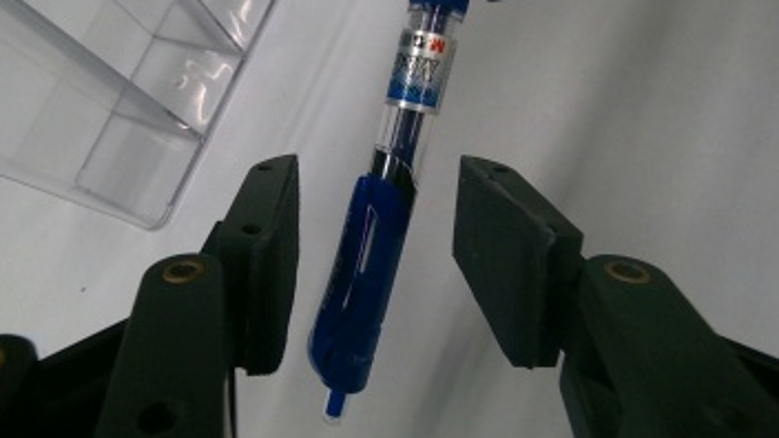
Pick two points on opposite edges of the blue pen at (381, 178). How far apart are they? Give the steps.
True size ≈ 1.1 cm
Endpoints: (363, 174), (414, 188)
Size in the image = √((414 - 363)² + (188 - 174)²) = 53 px
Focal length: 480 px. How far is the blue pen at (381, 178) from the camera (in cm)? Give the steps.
Distance from the camera = focal length · true size / size in the image = 480 · 1.1 / 53 = 10.0 cm
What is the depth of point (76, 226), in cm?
21.0
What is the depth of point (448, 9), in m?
0.095
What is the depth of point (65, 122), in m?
0.144
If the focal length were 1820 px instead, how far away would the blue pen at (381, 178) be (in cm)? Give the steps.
Distance from the camera = focal length · true size / size in the image = 1820 · 1.1 / 53 = 37.8 cm
